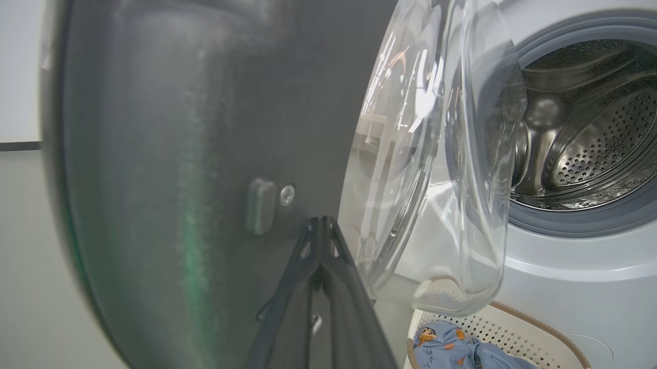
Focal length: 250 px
what is distance of the surface at (421, 333) to the camera
(in cm)
=> Around 48 cm.
Figure out whether the surface at (556, 334) or the surface at (599, 114) is nearer the camera.
=> The surface at (556, 334) is the nearer one.
Depth estimate for the surface at (514, 311), please. (in cm)
=> The depth is 46 cm.
Give the depth of the surface at (522, 235) relative to the camera. (in cm)
=> Close to 44 cm.
How far is the surface at (599, 141) from me, looking through this camera? (in cm)
=> Around 56 cm.
what's the real distance the surface at (535, 40) to the surface at (599, 141)
(in cm)
=> ~43 cm
What's the range from the camera to the surface at (535, 40)? (in cm)
=> The surface at (535, 40) sits about 33 cm away.
